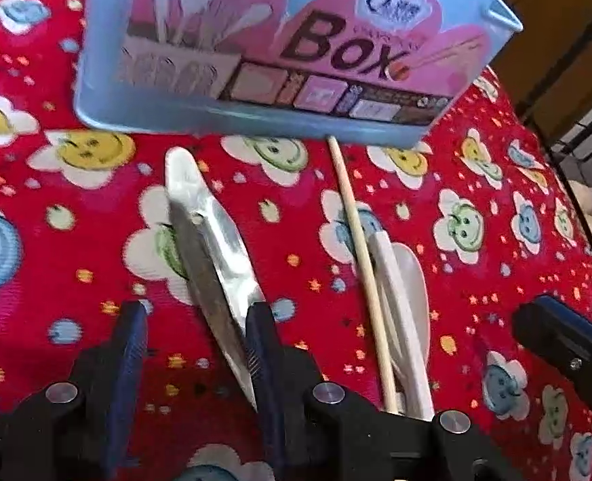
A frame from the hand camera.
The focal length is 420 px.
the spot at x=74, y=429 distance from viewpoint: 6.6 centimeters
camera depth of the spot at x=346, y=102: 17.7 centimeters
the spot at x=213, y=403 to the spot at x=293, y=307 dist: 4.5 centimeters
the spot at x=215, y=441 to the spot at x=225, y=142 dist: 11.0 centimeters
